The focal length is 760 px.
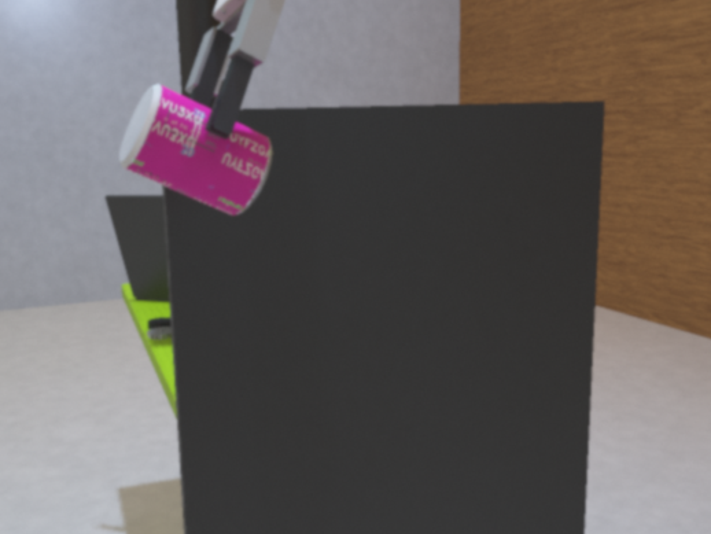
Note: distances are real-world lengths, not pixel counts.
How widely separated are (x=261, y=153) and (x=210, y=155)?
0.150ft

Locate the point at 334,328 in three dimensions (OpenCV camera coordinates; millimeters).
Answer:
(-26, 73, 899)

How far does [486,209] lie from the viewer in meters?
0.950

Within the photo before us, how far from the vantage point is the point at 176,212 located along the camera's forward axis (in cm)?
80.6

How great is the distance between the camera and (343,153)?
0.868 m

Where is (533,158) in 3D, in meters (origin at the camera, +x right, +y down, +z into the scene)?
(0.219, -0.134, 0.963)

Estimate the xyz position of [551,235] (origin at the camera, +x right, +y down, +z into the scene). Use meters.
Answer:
(0.248, -0.040, 0.991)

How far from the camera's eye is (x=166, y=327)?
1.256 meters

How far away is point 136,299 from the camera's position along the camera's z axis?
150.1 centimetres

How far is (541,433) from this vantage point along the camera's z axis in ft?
3.405

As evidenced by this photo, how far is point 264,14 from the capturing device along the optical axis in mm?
603

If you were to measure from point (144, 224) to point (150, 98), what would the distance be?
2.768 feet

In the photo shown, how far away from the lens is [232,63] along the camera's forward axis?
1.975ft

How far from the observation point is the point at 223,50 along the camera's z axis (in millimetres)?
693
